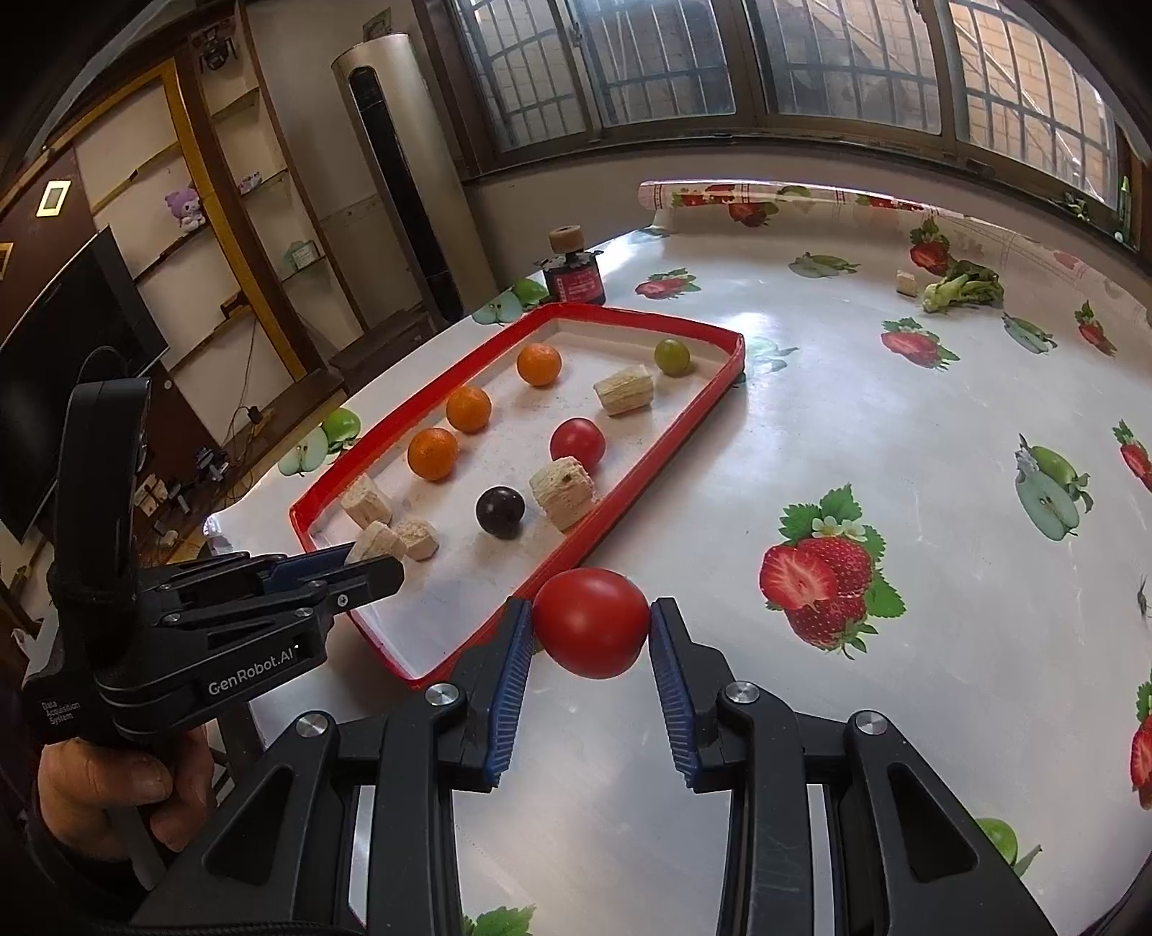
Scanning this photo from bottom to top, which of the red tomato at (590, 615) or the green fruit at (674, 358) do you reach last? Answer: the green fruit
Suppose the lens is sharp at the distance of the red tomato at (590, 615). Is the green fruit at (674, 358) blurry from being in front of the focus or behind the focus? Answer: behind the focus
